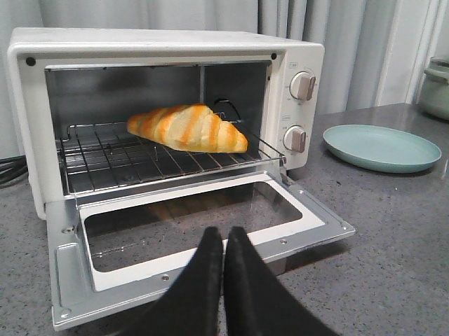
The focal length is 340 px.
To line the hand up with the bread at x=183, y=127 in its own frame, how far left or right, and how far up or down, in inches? Left 1.8 in, then down 1.7 in.
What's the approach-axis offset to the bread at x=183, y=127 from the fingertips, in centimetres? About 29.8 cm.
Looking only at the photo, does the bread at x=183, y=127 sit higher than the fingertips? Yes.
